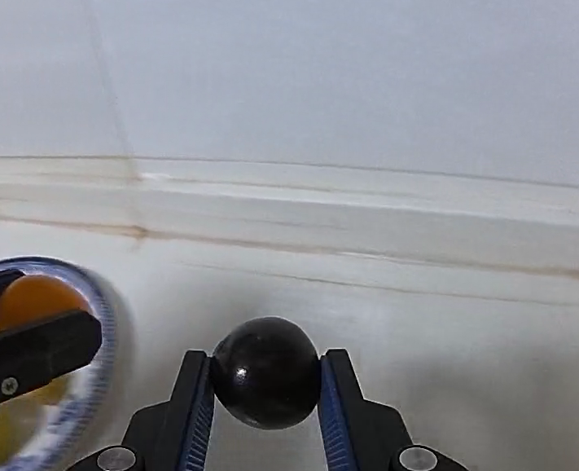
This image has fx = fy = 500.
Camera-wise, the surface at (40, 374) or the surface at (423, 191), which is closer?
That's the surface at (40, 374).
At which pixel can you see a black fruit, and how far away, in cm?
(267, 372), 10.9 cm
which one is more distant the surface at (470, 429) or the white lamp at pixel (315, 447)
This image doesn't seem to have a white lamp in it.
